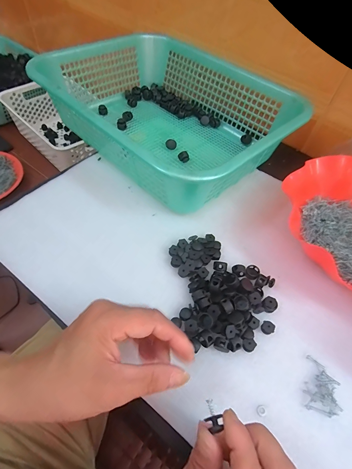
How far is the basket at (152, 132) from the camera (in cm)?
44.9
